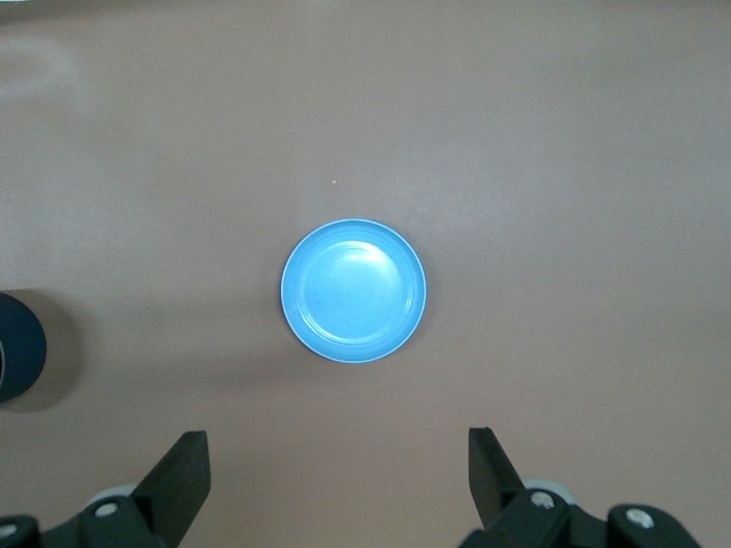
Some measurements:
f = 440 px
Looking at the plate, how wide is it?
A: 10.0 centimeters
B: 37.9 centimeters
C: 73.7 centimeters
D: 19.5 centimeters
D
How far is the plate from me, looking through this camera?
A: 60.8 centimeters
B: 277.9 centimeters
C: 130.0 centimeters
A
